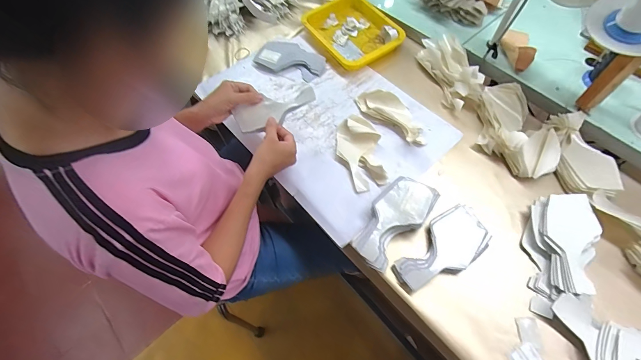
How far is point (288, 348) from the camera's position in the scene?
118.9cm

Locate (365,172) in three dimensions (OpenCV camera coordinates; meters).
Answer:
(0.099, -0.017, 0.696)

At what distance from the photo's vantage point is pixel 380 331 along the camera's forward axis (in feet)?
3.937

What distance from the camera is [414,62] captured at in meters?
0.842

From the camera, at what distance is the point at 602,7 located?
521 millimetres

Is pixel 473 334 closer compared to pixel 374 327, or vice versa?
pixel 473 334

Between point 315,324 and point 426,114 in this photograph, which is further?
point 315,324

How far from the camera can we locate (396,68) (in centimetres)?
84.4

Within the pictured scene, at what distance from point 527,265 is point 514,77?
0.424 metres

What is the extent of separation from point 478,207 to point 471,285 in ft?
0.518

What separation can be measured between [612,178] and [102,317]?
1756 millimetres

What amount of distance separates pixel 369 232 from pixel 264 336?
2.765ft

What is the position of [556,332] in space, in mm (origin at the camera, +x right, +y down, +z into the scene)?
(397, 257, 535)

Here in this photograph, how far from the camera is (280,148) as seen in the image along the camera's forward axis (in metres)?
0.625

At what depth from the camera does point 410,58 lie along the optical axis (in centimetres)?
84.5

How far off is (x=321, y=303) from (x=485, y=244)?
79.9 centimetres

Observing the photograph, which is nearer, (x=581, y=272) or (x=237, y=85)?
(x=581, y=272)

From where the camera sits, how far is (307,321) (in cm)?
122.2

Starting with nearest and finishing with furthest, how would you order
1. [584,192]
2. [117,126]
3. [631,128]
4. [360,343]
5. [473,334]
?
[117,126], [473,334], [584,192], [631,128], [360,343]

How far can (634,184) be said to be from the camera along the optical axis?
2.074ft

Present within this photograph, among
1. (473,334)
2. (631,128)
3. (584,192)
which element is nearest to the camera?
(473,334)

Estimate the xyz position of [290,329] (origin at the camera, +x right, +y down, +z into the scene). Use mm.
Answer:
(-115, 570, 1212)

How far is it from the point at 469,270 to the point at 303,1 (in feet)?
2.960
